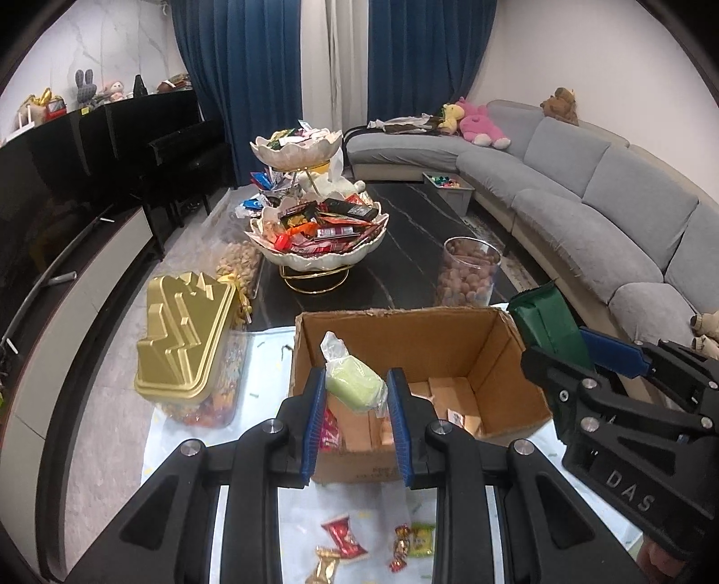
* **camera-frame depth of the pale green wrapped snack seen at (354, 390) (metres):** 0.108
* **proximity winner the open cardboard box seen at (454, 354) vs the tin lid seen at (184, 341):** tin lid
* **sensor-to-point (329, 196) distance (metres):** 0.628
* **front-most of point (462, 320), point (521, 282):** point (462, 320)
